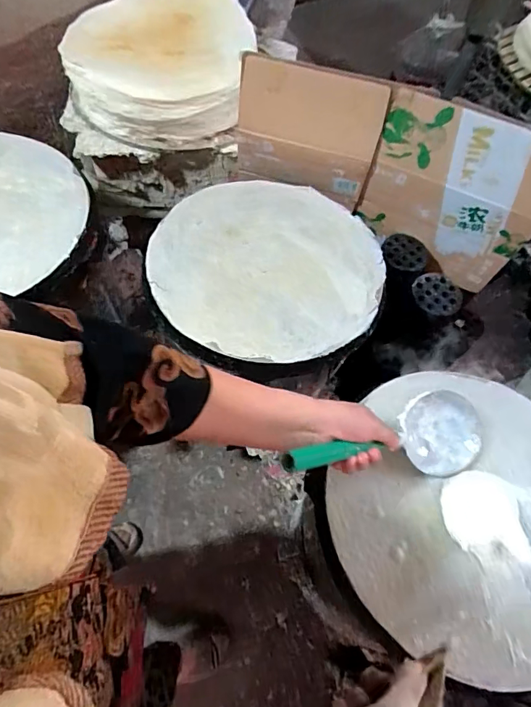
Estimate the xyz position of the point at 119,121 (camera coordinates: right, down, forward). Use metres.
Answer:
(-0.336, -0.533, 1.030)

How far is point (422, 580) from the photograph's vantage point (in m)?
0.535

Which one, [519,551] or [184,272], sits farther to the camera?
[184,272]

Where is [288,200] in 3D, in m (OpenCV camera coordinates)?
(0.044, -0.297, 0.871)

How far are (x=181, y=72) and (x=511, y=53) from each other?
3.831 ft

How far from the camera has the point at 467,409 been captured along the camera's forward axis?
0.610 meters

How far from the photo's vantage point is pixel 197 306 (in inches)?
26.88

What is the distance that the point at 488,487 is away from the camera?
1.933 ft

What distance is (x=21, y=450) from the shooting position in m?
0.227

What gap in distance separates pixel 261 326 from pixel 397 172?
0.488m

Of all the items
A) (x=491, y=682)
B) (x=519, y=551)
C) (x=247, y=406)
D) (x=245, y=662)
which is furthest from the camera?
(x=245, y=662)

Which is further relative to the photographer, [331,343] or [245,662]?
[245,662]

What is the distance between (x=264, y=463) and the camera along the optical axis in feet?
3.311

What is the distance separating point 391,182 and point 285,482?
2.236ft

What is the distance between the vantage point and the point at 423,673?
1.413 feet

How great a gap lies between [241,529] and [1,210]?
1054mm

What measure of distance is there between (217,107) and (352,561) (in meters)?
0.959

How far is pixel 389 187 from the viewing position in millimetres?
953

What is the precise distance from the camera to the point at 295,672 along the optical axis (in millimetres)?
1196

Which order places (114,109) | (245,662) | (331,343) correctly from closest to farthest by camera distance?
(331,343) → (114,109) → (245,662)

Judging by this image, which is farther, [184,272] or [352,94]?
[352,94]

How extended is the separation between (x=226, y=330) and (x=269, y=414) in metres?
0.245

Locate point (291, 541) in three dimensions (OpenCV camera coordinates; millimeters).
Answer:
(47, 336, 798)
